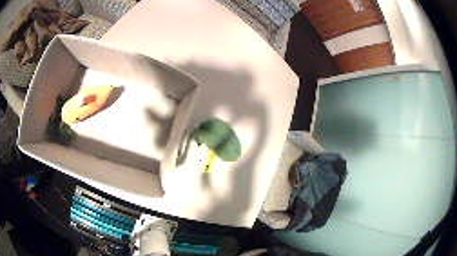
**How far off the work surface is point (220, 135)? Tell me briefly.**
Its height is 0.088 m.

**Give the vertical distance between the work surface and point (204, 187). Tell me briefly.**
Its height is 0.000 m.

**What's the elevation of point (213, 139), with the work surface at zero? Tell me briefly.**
It's 0.082 m up.

